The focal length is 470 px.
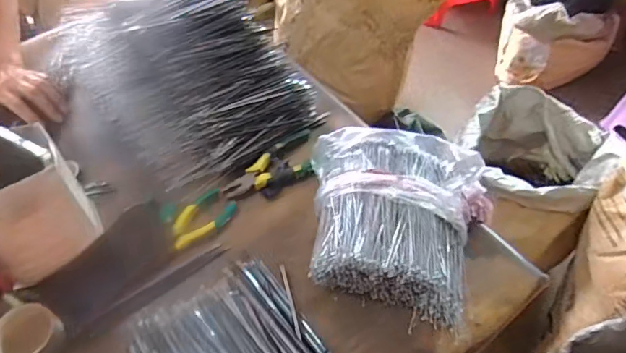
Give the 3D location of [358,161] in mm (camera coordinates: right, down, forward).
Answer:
(55, -18, 566)

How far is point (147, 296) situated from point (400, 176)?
12.88 inches

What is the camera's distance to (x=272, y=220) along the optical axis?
2.097ft

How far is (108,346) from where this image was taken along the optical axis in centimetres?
51.5

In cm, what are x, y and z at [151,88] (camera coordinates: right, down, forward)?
(-21.6, -11.7, 62.7)

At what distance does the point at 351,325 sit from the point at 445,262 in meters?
0.127

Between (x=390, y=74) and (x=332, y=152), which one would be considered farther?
(x=390, y=74)

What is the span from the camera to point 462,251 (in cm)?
55.0

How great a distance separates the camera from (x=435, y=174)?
22.62 inches

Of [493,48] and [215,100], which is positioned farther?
[493,48]

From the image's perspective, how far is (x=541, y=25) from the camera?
155.6 centimetres

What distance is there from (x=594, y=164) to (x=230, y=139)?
2.440ft

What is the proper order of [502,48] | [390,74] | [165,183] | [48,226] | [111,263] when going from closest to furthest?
[48,226], [111,263], [165,183], [390,74], [502,48]

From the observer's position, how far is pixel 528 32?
161.0 cm

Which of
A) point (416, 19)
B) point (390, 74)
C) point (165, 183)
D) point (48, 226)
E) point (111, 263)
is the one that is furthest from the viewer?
point (390, 74)

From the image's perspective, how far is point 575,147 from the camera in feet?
3.502

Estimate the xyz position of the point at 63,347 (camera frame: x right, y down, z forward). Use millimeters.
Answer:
(-272, 186, 511)

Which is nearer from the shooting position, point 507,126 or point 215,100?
point 215,100

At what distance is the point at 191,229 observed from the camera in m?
0.596

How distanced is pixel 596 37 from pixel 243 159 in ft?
4.902

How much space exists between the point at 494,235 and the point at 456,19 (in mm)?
1710

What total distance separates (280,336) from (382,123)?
1.001 metres

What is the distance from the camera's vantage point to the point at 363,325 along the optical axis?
1.740 ft
